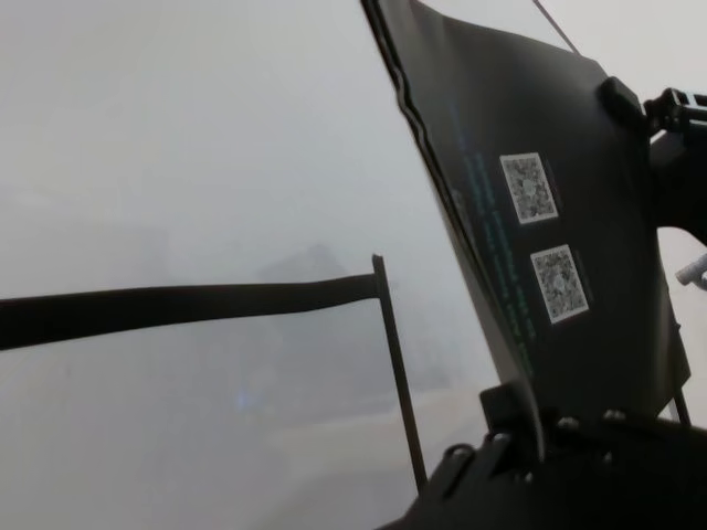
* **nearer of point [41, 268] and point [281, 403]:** point [41, 268]
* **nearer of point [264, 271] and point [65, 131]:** point [65, 131]
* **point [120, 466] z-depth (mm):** 233
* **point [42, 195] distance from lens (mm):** 218
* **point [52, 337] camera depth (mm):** 220
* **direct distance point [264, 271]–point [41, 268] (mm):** 117
